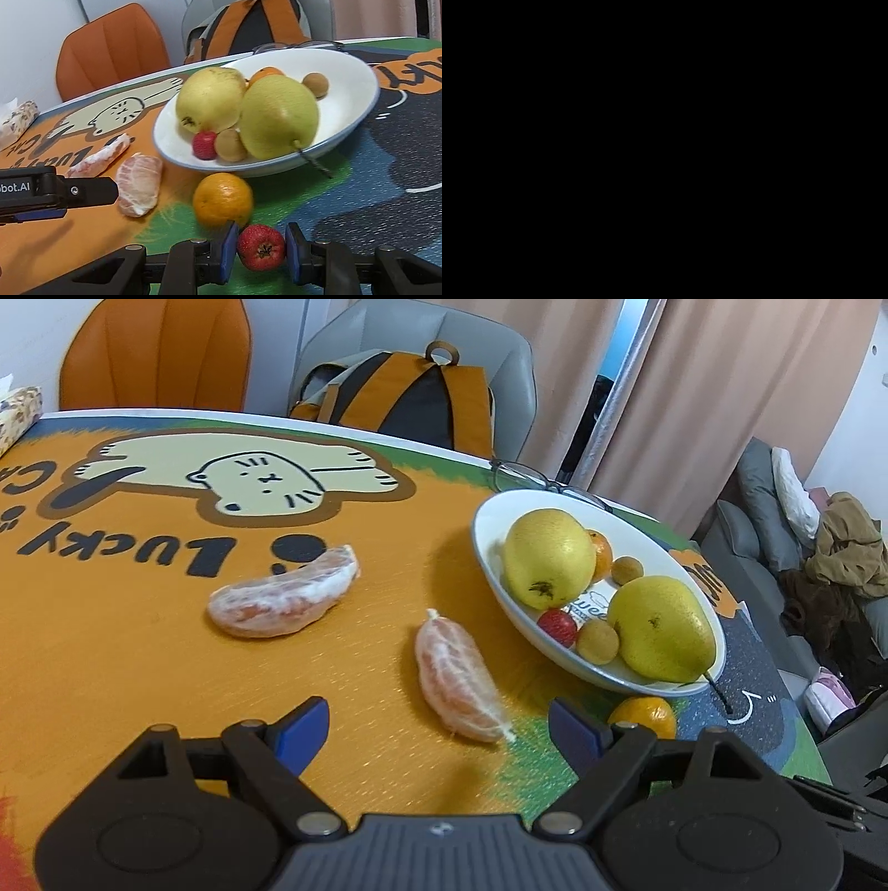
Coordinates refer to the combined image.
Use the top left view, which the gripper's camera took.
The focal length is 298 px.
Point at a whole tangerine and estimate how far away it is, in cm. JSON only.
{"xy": [222, 199], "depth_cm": 17.6}
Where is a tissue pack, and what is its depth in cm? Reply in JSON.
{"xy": [13, 118], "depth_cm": 52.7}
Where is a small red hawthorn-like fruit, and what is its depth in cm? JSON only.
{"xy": [261, 246], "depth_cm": 12.3}
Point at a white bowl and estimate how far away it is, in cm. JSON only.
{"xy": [348, 80], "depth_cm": 26.9}
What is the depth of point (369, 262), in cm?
8.9
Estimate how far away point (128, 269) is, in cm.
7.6
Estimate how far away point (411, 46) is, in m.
0.369
